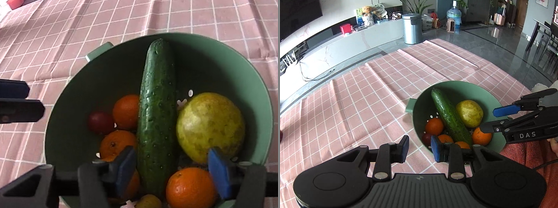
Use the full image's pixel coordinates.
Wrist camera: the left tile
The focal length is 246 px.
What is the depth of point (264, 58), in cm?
30.7
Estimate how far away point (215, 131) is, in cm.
19.6
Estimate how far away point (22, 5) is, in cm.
169.7
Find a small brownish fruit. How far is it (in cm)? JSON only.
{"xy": [149, 203], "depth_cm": 19.6}
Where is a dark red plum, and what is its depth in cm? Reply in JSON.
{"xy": [100, 122], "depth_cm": 24.9}
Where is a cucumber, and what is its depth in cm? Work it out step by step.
Pixel: (157, 109)
Opposite edges: (156, 39), (157, 197)
Size in the image = sqrt((157 - 156)**2 + (197 - 39)**2) = 158 px
Physical size ~ 15.2 cm
Distance from the camera = focal length * physical size / size in the image = 246 * 15.2 / 158 = 23.7 cm
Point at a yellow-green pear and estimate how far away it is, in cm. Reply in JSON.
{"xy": [211, 125], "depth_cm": 19.8}
